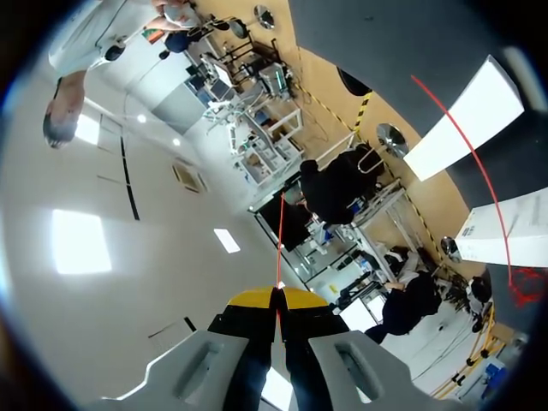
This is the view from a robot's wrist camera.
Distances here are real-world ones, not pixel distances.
Can you estimate how far the spot at (253, 56) is from the spot at (201, 183)? 341 centimeters
How far into the scene is the spot at (242, 276), counting from the camera? 324 centimeters
Along the viewing direction, how far away is the spot at (414, 207)? 163 centimeters
How much distance separates the camera from the spot at (219, 86)? 184 centimeters
What depth does the camera see the spot at (201, 183) at? 444 centimeters
Is the distance from the camera to the spot at (199, 71) smaller than the distance from the camera to the spot at (172, 111)? Write 1 for yes and 0 for no. 1
